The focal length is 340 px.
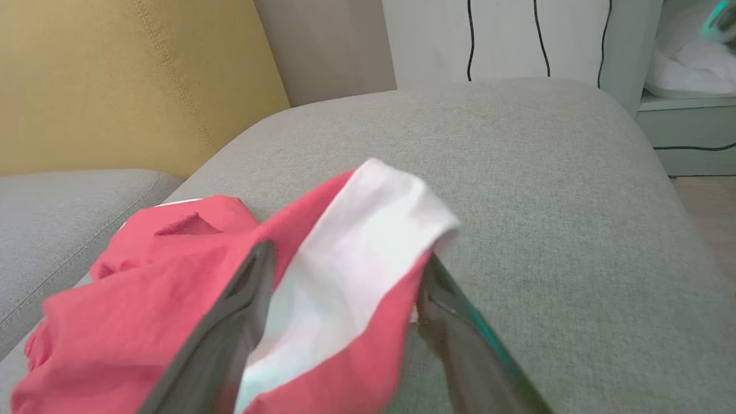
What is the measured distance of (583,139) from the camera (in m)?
0.296

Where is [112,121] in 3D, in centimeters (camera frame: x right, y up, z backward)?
(-49.5, 16.8, -61.6)

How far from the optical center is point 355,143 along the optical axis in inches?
14.10

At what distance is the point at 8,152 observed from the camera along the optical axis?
846mm

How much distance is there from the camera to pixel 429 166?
294 millimetres

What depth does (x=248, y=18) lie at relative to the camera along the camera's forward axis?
0.635 m

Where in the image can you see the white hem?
(373, 229)

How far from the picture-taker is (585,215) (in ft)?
0.753

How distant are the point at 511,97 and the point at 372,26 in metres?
0.500

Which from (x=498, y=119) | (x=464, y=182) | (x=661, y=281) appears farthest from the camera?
(x=498, y=119)

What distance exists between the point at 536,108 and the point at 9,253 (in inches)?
26.32

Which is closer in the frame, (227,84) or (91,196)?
(91,196)

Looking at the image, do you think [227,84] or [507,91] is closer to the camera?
[507,91]

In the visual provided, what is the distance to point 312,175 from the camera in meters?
0.317

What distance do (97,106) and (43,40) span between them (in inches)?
5.36

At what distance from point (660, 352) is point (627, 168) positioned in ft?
0.500

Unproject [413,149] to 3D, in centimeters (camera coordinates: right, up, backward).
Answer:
(4.2, 5.3, -32.3)

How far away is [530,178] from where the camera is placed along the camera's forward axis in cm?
26.4
